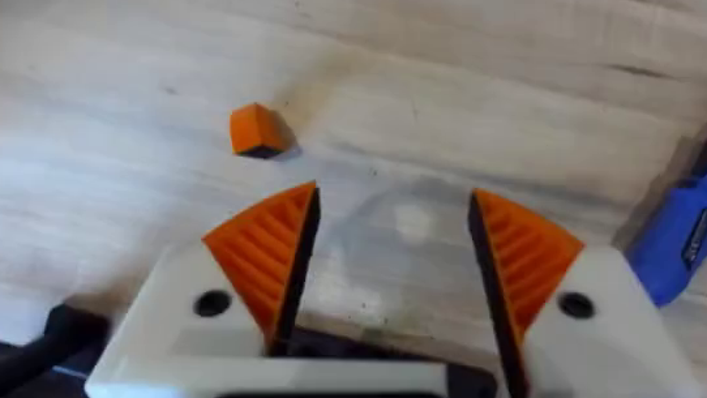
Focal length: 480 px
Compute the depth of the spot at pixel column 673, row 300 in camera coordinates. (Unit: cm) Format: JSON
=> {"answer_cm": 38.3}
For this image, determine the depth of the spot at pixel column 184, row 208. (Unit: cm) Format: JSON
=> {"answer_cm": 40.3}
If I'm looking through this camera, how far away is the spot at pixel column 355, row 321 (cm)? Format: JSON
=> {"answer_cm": 39.8}
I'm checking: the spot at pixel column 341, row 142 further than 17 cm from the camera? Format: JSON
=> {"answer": true}
